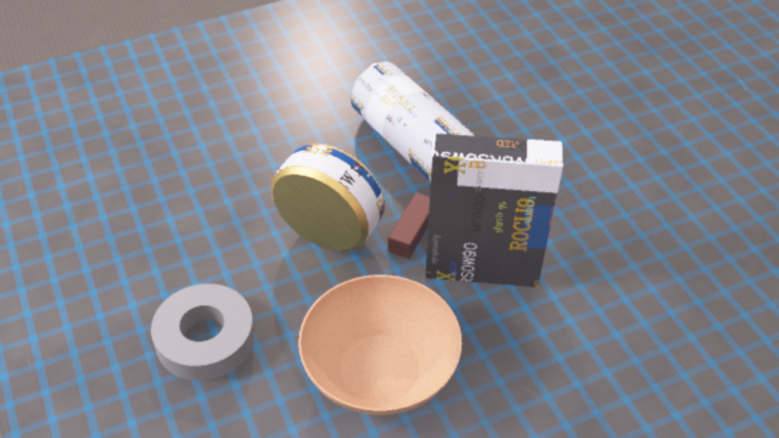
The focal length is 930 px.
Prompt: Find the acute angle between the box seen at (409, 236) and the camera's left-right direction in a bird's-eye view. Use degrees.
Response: around 65 degrees

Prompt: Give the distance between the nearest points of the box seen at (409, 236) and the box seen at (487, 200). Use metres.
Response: around 0.011 metres

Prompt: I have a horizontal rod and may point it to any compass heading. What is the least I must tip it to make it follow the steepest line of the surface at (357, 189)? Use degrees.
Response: around 45 degrees

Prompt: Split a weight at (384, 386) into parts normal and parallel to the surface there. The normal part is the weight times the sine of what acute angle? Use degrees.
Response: around 90 degrees

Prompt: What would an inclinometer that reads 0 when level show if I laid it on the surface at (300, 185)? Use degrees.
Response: around 90 degrees

